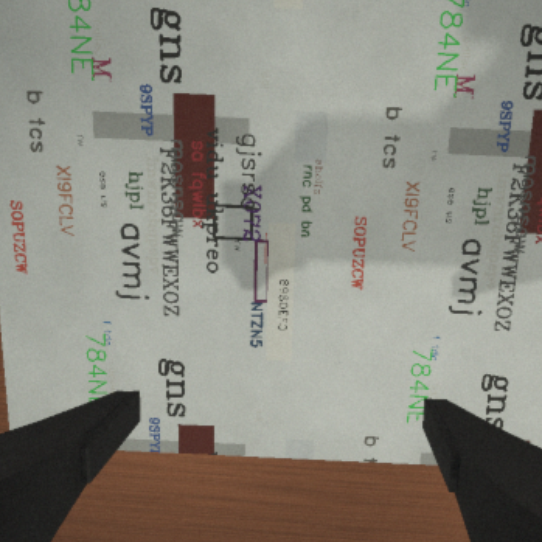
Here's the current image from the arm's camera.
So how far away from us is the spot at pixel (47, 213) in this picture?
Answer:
Estimated at 19.2 cm.
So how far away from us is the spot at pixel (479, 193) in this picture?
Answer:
Estimated at 16.6 cm.
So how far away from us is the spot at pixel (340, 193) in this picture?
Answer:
Estimated at 17.4 cm.
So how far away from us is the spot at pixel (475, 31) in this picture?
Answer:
Estimated at 15.5 cm.
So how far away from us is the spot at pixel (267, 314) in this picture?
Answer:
Estimated at 18.9 cm.
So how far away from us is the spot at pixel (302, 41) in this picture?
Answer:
Estimated at 16.5 cm.
